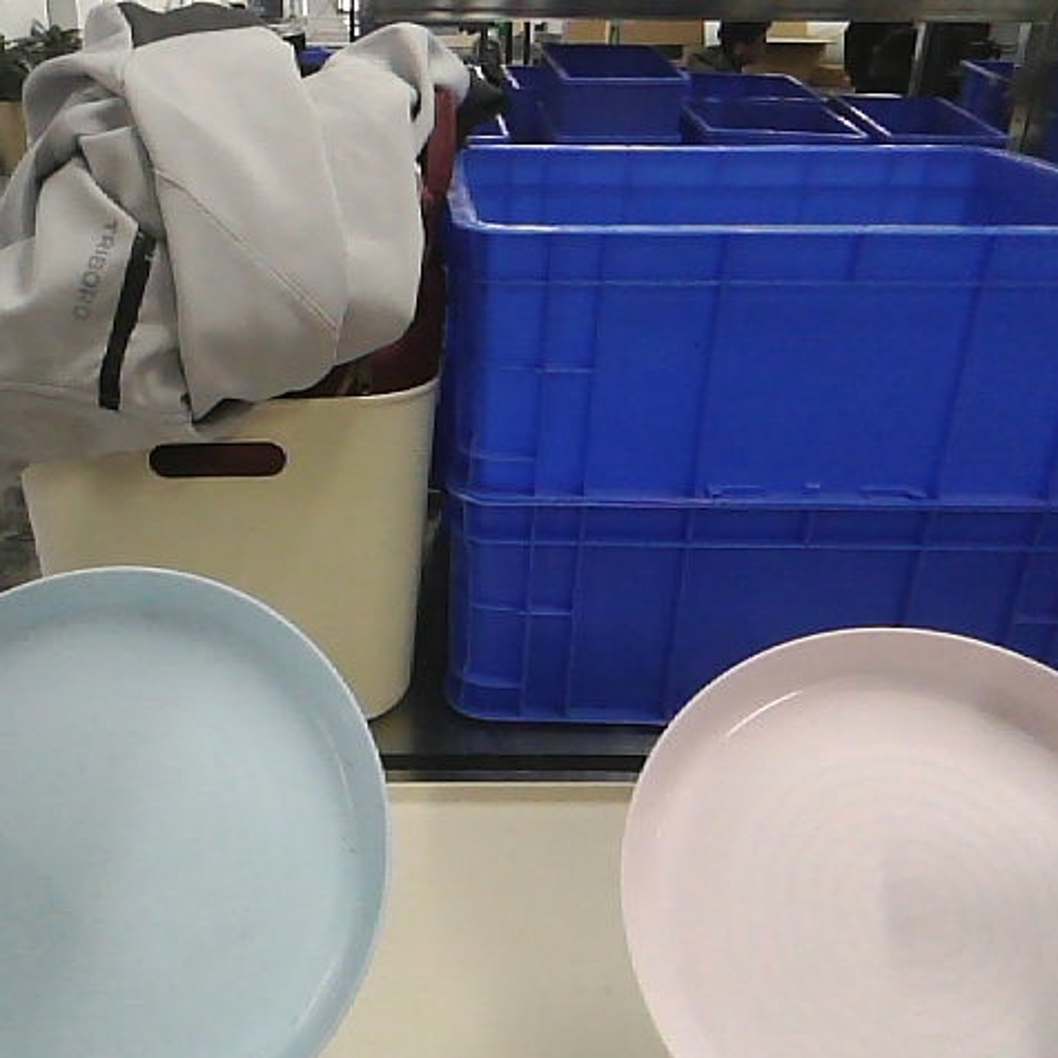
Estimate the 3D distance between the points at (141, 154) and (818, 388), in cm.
39.0
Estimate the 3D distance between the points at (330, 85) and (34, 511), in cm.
29.8
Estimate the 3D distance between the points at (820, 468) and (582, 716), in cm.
21.4
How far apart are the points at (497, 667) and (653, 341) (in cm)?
22.8
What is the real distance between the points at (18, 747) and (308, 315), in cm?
24.6
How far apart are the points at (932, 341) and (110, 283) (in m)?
0.44
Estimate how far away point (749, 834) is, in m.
0.38
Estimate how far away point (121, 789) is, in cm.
36.9
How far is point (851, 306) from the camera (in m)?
0.61
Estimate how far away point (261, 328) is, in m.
0.51
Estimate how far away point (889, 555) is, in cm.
67.1
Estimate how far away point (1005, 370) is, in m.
0.61
